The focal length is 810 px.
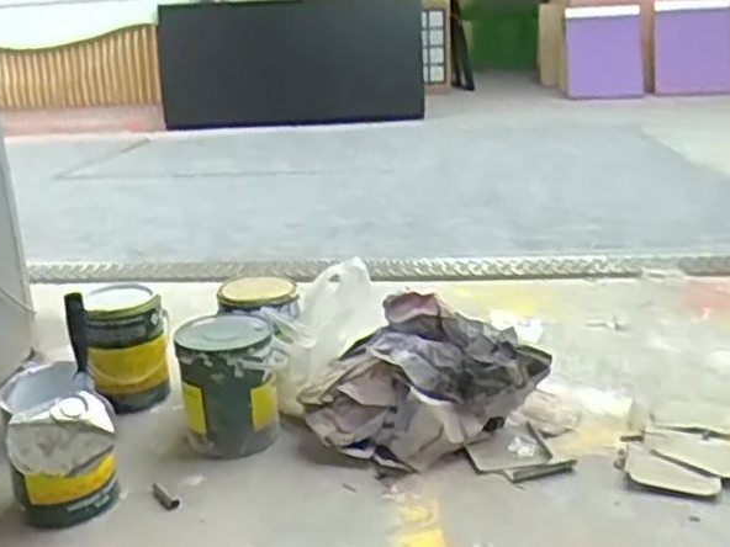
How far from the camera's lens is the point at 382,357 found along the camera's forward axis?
1.399m

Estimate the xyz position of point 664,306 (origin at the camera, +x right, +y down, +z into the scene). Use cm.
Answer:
(76.6, 8.4, 212.8)

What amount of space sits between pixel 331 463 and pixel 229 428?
7.17 inches

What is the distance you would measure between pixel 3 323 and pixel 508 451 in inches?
42.61

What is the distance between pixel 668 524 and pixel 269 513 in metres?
0.581

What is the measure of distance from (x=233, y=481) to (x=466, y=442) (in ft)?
1.296

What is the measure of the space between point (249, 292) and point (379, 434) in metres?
0.393

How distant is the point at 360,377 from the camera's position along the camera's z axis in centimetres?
140.0

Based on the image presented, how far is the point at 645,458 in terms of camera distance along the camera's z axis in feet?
4.393

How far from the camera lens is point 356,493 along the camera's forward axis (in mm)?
1267

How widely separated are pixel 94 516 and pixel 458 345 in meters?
0.640

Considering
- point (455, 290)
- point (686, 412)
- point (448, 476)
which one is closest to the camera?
point (448, 476)

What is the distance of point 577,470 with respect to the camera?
1.329 metres

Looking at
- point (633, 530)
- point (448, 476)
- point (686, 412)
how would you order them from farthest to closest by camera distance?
point (686, 412) > point (448, 476) > point (633, 530)

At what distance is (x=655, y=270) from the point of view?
231.9 cm

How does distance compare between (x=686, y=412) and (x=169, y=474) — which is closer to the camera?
(x=169, y=474)

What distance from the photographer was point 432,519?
120.9 centimetres

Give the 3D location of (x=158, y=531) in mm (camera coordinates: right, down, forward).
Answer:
(-304, 381, 1187)

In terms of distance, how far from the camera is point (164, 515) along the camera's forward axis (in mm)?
1227

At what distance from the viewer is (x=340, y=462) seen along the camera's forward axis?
1.351 meters

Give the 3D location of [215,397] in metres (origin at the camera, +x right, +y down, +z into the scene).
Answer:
(-0.250, 0.207, 1.350)
